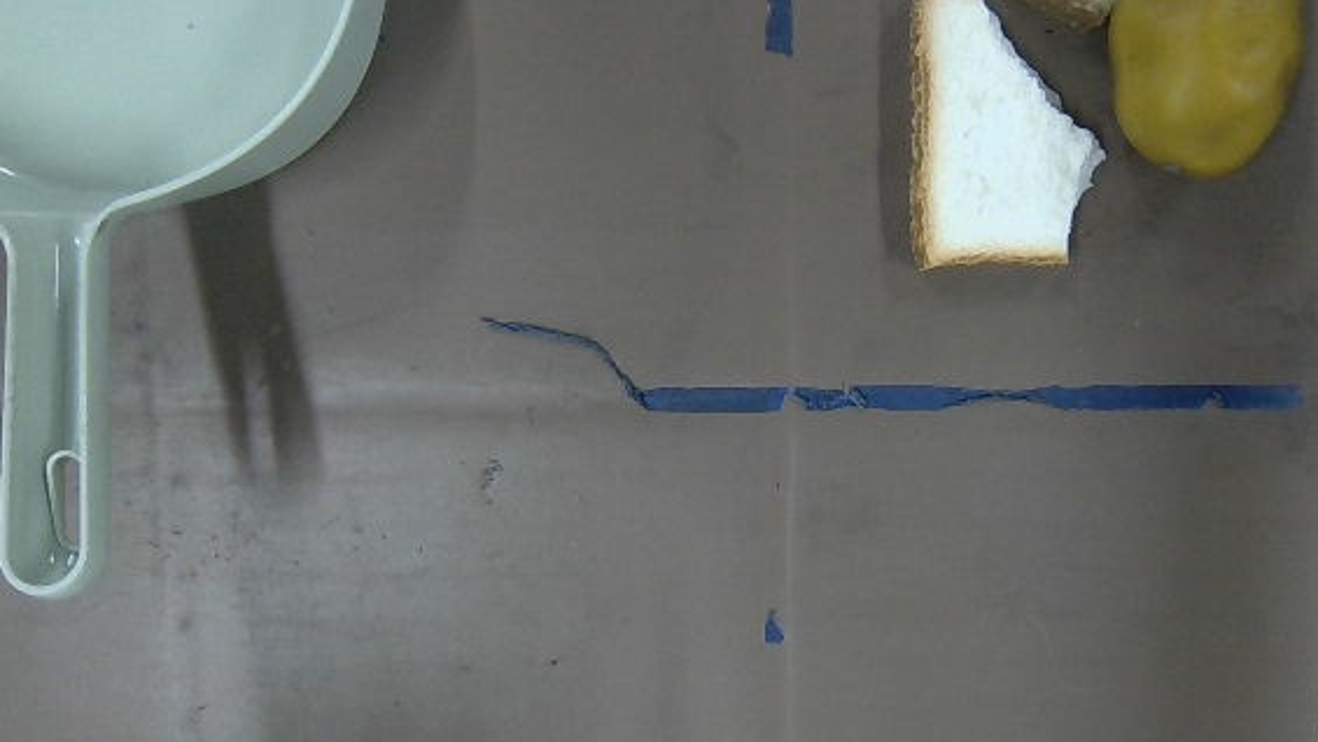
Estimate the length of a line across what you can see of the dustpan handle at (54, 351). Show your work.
Physical size ≈ 12.7 cm
Opposite edges: (54, 218), (54, 596)
Size in the image = 596 − 218 = 378 px
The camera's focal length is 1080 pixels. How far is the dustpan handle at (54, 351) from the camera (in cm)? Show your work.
Distance from the camera = focal length × physical size ÷ size in the image = 1080 × 12.7 ÷ 378 = 36.3 cm
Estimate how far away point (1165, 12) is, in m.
0.382
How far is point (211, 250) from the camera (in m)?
0.426
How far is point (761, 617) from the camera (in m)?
0.450
